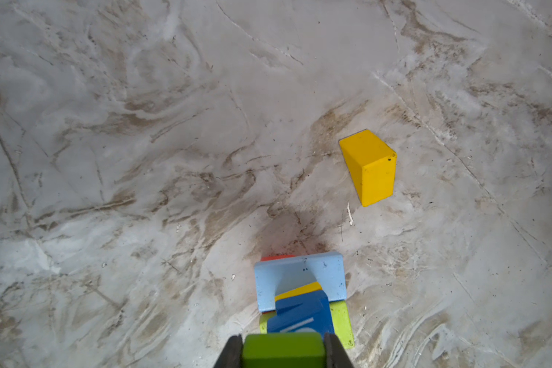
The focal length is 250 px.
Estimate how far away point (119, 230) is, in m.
0.202
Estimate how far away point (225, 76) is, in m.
0.211
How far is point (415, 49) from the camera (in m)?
0.223
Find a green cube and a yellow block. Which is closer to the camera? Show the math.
Green cube: pixel (282, 357), depth ≈ 8.2 cm
Yellow block: pixel (370, 157), depth ≈ 19.2 cm
Depths: 8.2 < 19.2
Answer: green cube
